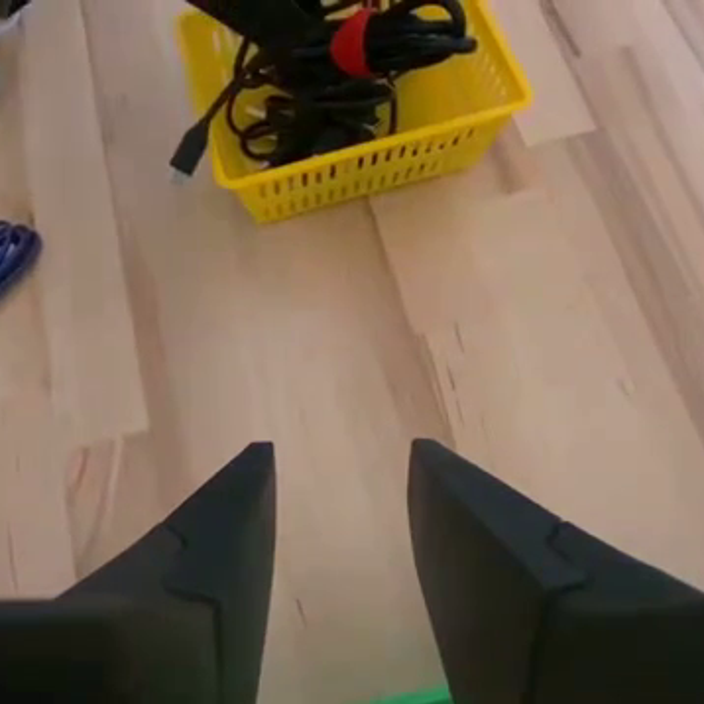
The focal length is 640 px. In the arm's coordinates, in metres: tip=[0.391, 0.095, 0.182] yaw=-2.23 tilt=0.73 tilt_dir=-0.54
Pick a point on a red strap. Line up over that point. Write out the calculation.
Red strap: at (351, 36)
Where the gripper would land: (354, 551)
Gap right in the image ≈ 0.006 m
Gap up in the image ≈ 0.218 m
Image right, in the arm's axes = (cos(yaw), sin(yaw)) = (cos(-2.23), sin(-2.23)) = (-0.612, -0.790)
Image up, in the arm's axes = (-sin(yaw), cos(yaw)) = (0.790, -0.612)
Move = gap right × image right + gap up × image up = 0.006 × (-0.612, -0.790) + 0.218 × (0.790, -0.612) = (0.169, -0.138) m
Goal = tip + move = (0.391, 0.095) + (0.169, -0.138) = (0.560, -0.043) m
Length of the move = √(0.169² + (-0.138)²) = 0.218 m
Lined up to begin with (within 0.02 m)? 0.218 ≥ 0.02, so no
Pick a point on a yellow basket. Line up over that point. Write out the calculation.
Yellow basket: at (463, 97)
Where the gripper would land: (354, 551)
Gap right in the image ≈ 0.065 m
Gap up in the image ≈ 0.228 m
Image right, in the arm's axes = (cos(yaw), sin(yaw)) = (cos(-2.23), sin(-2.23)) = (-0.612, -0.790)
Image up, in the arm's axes = (-sin(yaw), cos(yaw)) = (0.790, -0.612)
Move = gap right × image right + gap up × image up = 0.065 × (-0.612, -0.790) + 0.228 × (0.790, -0.612) = (0.140, -0.191) m
Goal = tip + move = (0.391, 0.095) + (0.140, -0.191) = (0.531, -0.096) m
Length of the move = √(0.140² + (-0.191)²) = 0.237 m
Lined up to begin with (within 0.02 m)? 0.237 ≥ 0.02, so no
